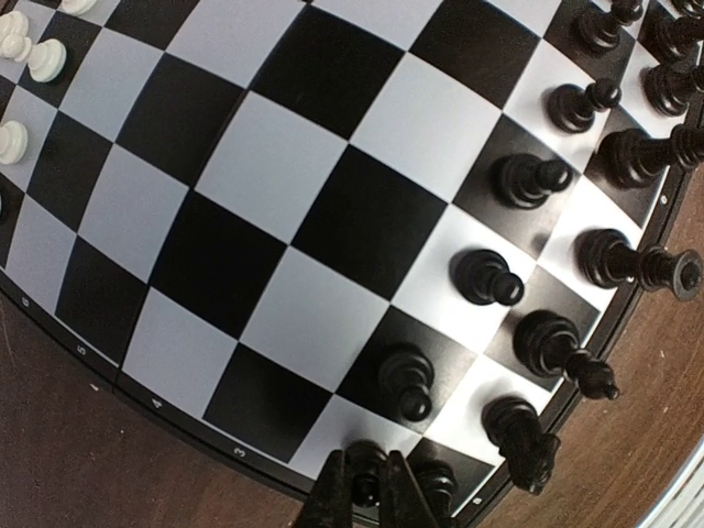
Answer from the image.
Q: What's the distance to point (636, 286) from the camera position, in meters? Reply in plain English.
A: Looking through the camera, point (636, 286) is about 0.103 meters away.
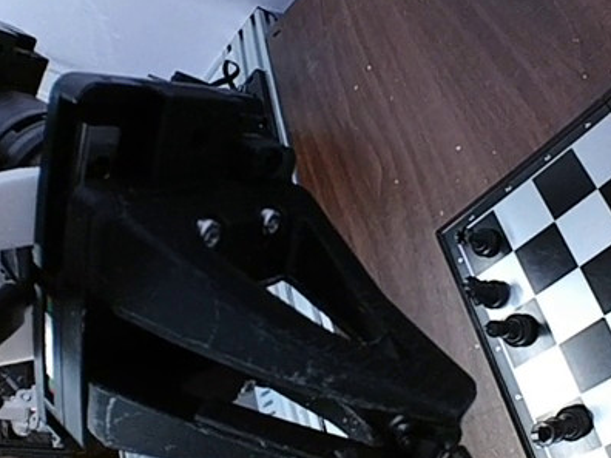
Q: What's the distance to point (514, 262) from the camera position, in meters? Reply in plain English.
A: Looking through the camera, point (514, 262) is about 0.291 meters away.
